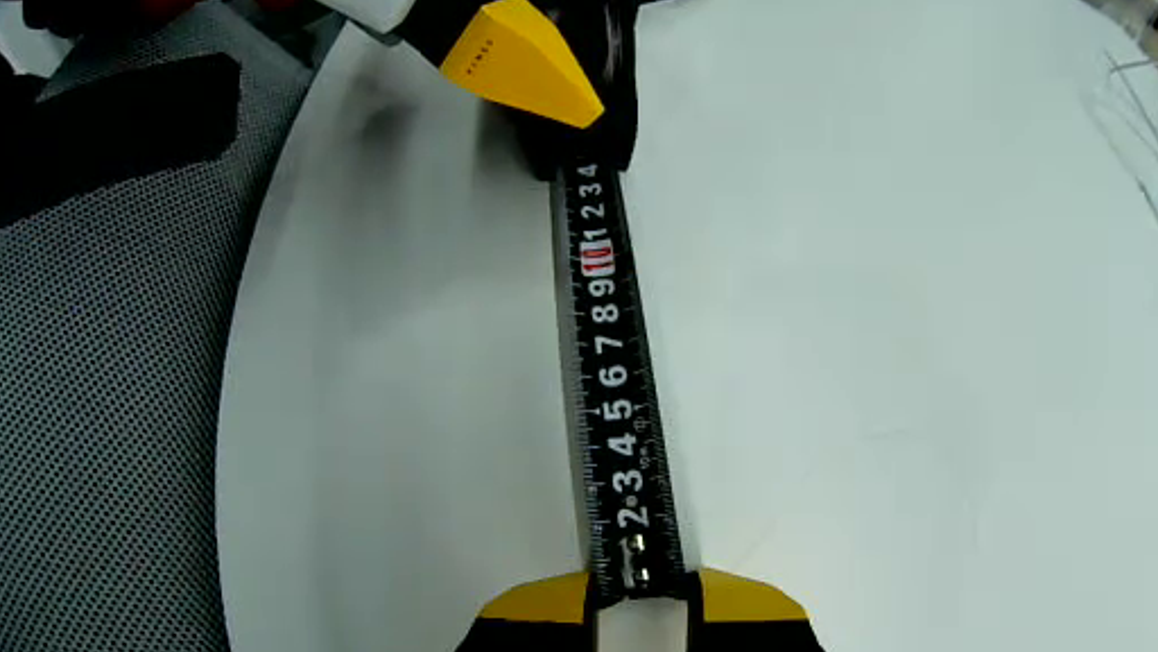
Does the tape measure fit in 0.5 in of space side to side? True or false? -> False
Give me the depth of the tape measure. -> 4.3 in
